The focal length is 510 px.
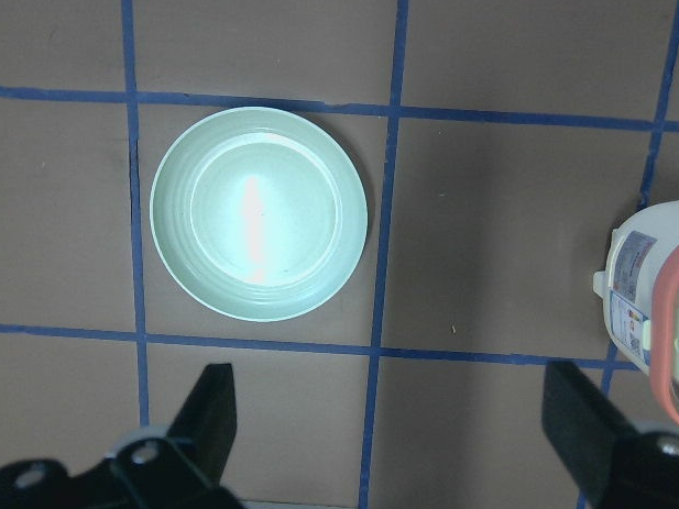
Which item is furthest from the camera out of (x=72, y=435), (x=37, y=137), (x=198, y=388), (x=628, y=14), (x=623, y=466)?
(x=72, y=435)

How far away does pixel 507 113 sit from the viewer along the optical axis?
46.6cm

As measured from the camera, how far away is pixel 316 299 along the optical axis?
49.5cm

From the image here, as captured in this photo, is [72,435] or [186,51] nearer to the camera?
[186,51]

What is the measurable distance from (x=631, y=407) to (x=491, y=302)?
18.4 centimetres

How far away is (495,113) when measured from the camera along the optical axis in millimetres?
467

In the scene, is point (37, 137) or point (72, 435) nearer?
point (37, 137)

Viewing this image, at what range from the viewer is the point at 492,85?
1.516 ft

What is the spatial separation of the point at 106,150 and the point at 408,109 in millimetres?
288

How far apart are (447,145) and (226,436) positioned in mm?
393

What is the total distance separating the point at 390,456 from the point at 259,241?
0.866 ft

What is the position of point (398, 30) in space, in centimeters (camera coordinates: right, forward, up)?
(5.3, 45.6, 20.2)

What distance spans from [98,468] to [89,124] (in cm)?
45.3

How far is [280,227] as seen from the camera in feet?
1.609

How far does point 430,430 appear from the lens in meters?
0.528

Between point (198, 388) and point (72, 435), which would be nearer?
point (198, 388)

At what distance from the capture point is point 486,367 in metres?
0.513

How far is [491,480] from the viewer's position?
1.759ft

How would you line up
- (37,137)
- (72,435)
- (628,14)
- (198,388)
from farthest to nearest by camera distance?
(72,435) > (37,137) > (628,14) > (198,388)

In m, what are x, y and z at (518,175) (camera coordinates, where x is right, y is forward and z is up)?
(0.169, 0.476, 0.075)

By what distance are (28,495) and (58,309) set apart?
1.575 ft

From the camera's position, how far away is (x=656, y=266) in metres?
0.378

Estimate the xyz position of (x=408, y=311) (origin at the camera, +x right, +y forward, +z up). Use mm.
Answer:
(69, 505, -57)
